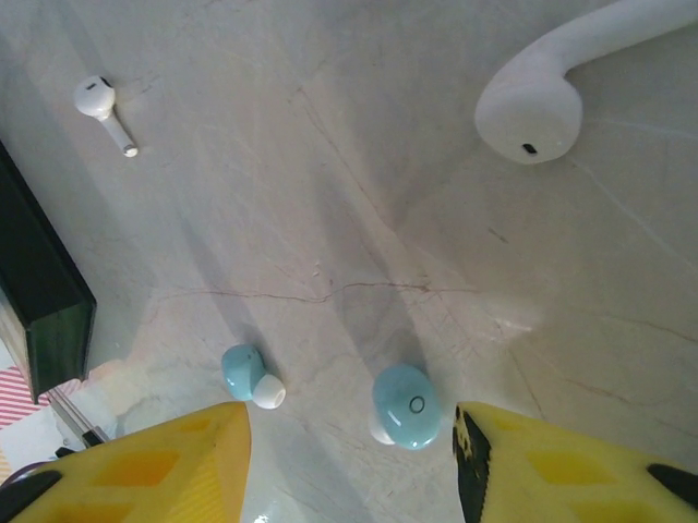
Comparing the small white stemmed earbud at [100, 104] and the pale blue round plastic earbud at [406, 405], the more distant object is the small white stemmed earbud.
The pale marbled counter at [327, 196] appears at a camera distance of eleven centimetres.
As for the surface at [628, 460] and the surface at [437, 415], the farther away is the surface at [437, 415].
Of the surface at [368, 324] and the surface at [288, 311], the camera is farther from the surface at [288, 311].
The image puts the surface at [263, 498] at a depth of twenty-two centimetres.
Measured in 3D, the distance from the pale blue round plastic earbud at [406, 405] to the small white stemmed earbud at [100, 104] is sixteen centimetres.
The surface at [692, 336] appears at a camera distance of seven centimetres.
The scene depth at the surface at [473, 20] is seven centimetres.
